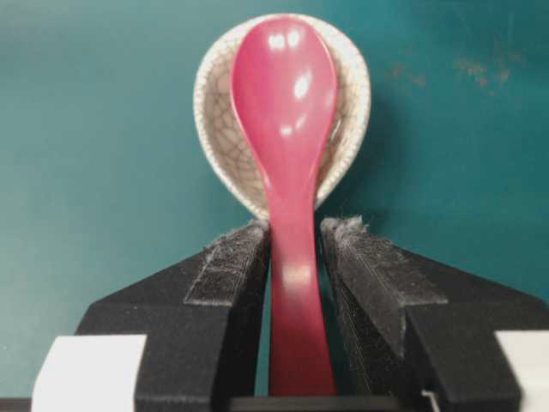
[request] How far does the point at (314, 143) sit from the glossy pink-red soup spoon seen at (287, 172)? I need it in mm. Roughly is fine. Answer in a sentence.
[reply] The distance from the glossy pink-red soup spoon seen at (287, 172) to the point at (314, 143) is 14 millimetres.
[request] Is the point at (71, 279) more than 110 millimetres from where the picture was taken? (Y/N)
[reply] Y
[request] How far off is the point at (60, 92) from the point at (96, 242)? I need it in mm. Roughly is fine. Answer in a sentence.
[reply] A straight line from the point at (96, 242) to the point at (60, 92) would be 77 millimetres long.
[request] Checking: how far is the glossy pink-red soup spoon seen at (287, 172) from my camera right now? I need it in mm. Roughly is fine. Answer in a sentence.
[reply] The z-distance from the camera to the glossy pink-red soup spoon seen at (287, 172) is 179 millimetres.
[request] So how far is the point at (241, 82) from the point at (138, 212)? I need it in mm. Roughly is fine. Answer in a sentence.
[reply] The actual distance between the point at (241, 82) and the point at (138, 212) is close to 59 millimetres.
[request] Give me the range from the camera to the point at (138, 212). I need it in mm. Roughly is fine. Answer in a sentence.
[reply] From the lens, the point at (138, 212) is about 201 millimetres away.
